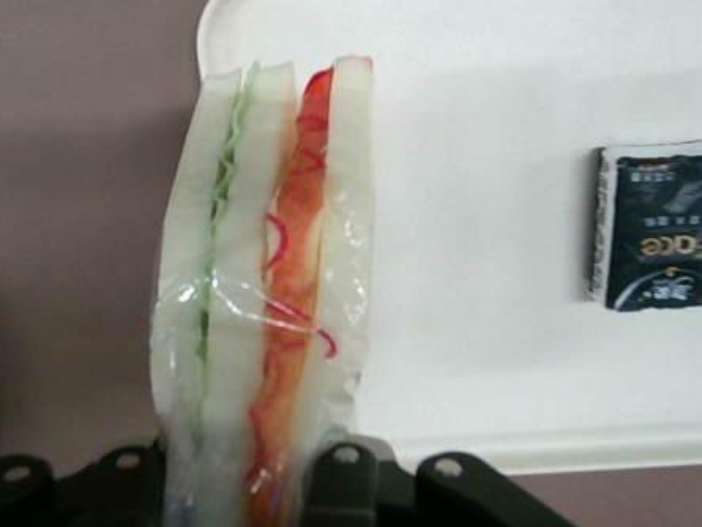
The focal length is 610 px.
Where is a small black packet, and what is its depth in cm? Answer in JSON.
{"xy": [664, 196], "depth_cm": 27.0}
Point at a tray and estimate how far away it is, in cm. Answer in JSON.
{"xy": [524, 57], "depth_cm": 27.8}
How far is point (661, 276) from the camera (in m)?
0.279
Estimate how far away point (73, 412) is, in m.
0.339
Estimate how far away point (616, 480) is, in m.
0.346
